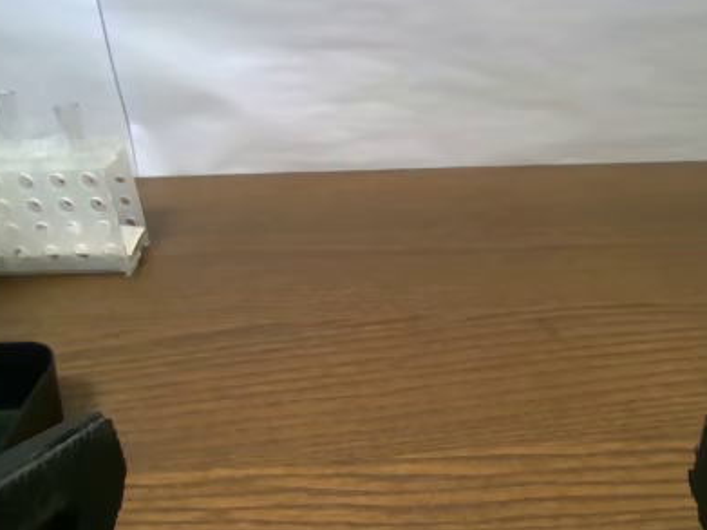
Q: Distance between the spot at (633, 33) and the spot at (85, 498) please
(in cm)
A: roughly 62.6 cm
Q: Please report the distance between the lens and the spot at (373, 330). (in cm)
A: roughly 40.3 cm
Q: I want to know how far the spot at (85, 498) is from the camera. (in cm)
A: roughly 8.8 cm
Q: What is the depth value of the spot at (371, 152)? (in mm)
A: roughly 628 mm
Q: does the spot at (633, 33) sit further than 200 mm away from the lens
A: yes
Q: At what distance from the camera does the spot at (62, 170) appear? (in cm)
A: roughly 42.8 cm
